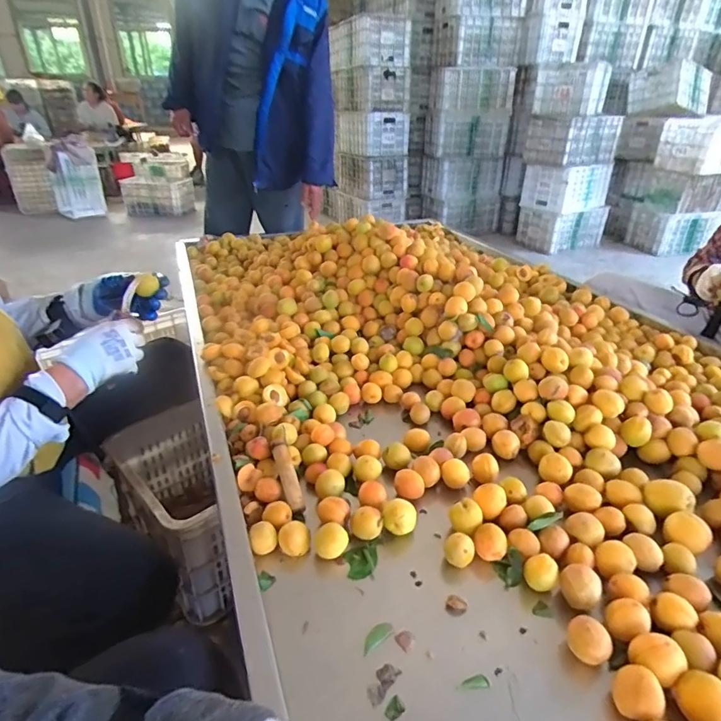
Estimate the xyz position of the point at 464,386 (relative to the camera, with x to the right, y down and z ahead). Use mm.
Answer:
(193, 47, 872)

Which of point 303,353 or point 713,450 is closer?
point 713,450

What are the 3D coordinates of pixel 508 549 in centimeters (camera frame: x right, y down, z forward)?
(18.4, 23.4, 58.5)

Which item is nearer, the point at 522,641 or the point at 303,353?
the point at 522,641

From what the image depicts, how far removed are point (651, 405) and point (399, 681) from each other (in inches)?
23.05

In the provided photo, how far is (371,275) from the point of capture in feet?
3.825

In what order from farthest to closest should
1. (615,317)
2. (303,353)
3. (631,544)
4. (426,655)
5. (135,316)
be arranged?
1. (615,317)
2. (303,353)
3. (135,316)
4. (631,544)
5. (426,655)

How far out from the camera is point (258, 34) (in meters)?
1.684

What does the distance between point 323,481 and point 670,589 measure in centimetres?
43.5

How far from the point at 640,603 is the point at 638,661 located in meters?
0.069

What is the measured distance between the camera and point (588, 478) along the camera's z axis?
2.281ft

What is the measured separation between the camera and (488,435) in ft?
2.558

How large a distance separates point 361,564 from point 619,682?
0.285 meters

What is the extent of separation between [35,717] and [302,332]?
0.822 meters

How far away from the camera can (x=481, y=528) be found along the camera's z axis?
0.598 m

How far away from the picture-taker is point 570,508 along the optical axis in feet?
2.125

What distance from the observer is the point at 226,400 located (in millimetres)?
797

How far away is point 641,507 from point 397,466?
1.086 ft

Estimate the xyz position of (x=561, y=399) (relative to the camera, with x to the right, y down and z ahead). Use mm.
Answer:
(328, 63, 771)

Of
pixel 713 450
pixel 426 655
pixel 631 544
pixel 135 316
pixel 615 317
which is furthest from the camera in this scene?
pixel 615 317

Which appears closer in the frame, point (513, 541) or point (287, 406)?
point (513, 541)

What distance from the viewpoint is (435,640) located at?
1.654 ft

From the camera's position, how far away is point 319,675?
0.467 metres
